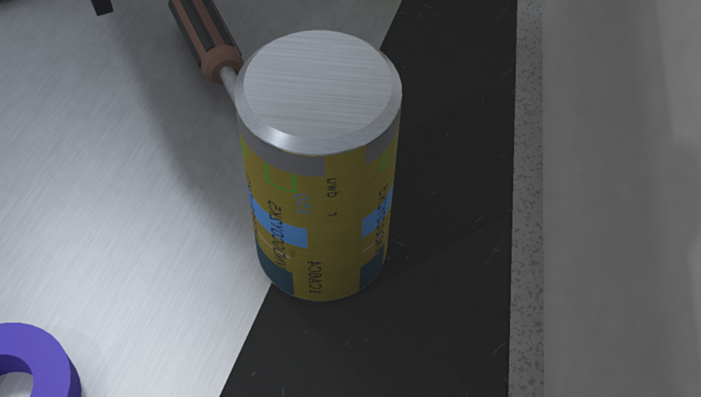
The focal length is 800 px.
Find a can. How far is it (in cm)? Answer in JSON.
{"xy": [319, 160], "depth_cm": 30.0}
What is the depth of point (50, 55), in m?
0.490
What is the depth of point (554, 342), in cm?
121.8
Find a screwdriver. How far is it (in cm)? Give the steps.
Location: (208, 40)
Opposite edges: (194, 56), (232, 37)
Span in pixels = √((232 - 194)² + (56 - 37)²) = 42 px
Real span ≈ 2.5 cm
Distance = focal length × real span / span in pixels = 800 × 2.5 / 42 = 47.6 cm
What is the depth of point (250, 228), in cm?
41.9
